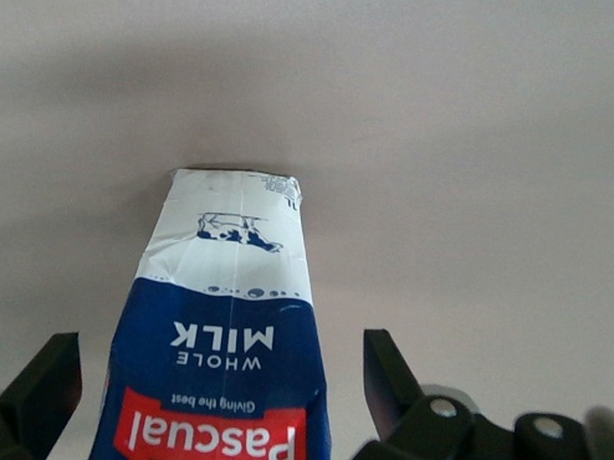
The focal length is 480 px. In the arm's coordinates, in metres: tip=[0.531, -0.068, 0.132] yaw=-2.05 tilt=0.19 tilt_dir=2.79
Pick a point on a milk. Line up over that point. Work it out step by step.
Milk: at (226, 325)
Spot straight below the gripper: (223, 320)
Error right in the image ≈ 0.001 m
Error up in the image ≈ -0.003 m
Image right, in the arm's axes = (cos(yaw), sin(yaw)) = (cos(-2.05), sin(-2.05)) = (-0.461, -0.887)
Image up, in the arm's axes = (-sin(yaw), cos(yaw)) = (0.887, -0.461)
Move = error right × image right + error up × image up = 0.001 × (-0.461, -0.887) + (-0.003) × (0.887, -0.461) = (-0.003, 0.000) m
Goal = tip + move = (0.531, -0.068) + (-0.003, 0.000) = (0.528, -0.068) m
Distance to move = √((-0.003)² + 0.000²) = 0.003 m
Lined up before moving (within 0.02 m)? 0.003 < 0.02, so yes
